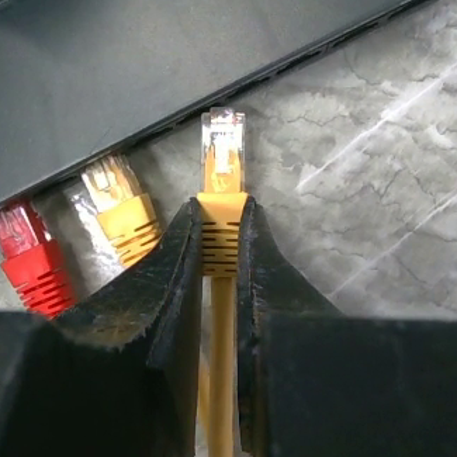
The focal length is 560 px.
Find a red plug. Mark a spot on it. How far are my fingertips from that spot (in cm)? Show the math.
Where the fingertips would meet: at (222, 219), depth ≈ 14.9 cm
Red plug: at (33, 259), depth ≈ 14.5 cm
Ahead = object depth − fingertip depth = 14.5 − 14.9 = -0.4 cm
Right of the fingertips ≈ -5.0 cm
Down from the fingertips ≈ 1.0 cm
Total distance = √(ahead² + right² + down²) = √((-0.4)² + (-5.0)² + 1.0²) = 5.1 cm
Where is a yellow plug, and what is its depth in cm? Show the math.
Location: (127, 217)
Edge pixels: (99, 221), (147, 194)
Apparent size = √((147 − 99)² + (221 − 194)²) = 55 px
True size ≈ 1.4 cm
Distance from the camera = focal length × true size / apparent size = 560 × 1.4 / 55 = 14.3 cm
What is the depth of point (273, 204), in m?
0.156
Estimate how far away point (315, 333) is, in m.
0.033
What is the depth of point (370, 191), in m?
0.154
